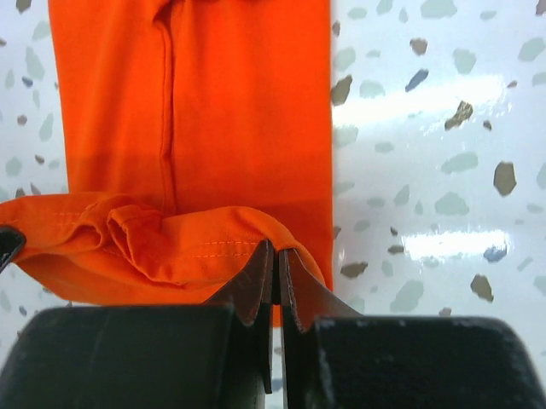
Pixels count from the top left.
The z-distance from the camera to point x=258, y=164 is 23 cm.
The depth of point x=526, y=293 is 21 cm.
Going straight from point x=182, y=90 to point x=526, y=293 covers 26 cm.
